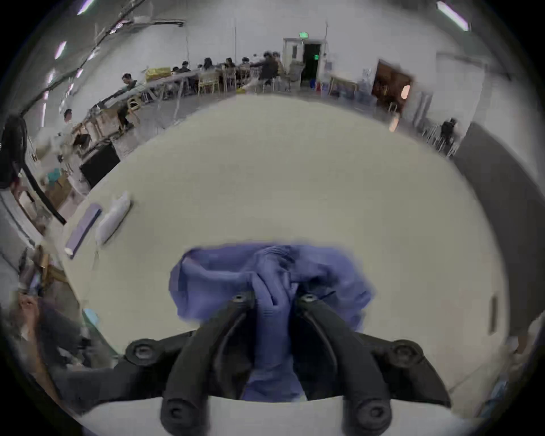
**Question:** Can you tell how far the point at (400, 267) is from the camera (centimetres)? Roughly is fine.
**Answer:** ~34 centimetres.

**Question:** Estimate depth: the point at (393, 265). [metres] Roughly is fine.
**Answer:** ~0.34 metres.

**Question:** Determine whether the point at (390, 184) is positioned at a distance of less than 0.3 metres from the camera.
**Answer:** No.

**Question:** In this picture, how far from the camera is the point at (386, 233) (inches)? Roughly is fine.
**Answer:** ~16 inches.

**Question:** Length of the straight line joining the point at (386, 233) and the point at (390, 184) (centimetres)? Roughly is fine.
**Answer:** ~39 centimetres.

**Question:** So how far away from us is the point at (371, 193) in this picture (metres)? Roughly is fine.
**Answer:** ~0.53 metres.

